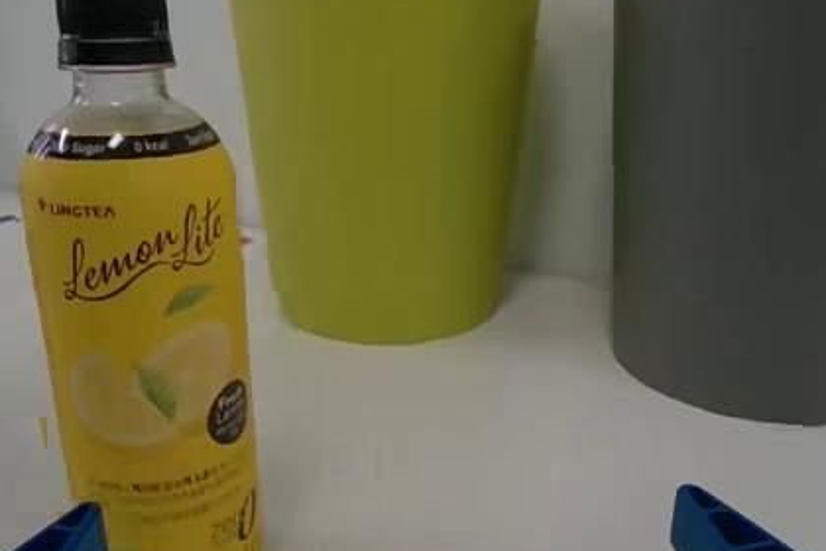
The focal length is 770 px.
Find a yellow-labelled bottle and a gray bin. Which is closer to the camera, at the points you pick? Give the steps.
Yellow-labelled bottle: at (144, 309), depth: about 21.8 cm
Gray bin: at (746, 174), depth: about 35.1 cm
Comparison: 21.8 < 35.1
Closer to the camera: yellow-labelled bottle
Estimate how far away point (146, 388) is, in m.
0.226
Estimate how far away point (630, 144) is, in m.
0.401
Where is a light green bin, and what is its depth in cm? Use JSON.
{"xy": [390, 144], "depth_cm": 43.3}
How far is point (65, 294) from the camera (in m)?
0.217
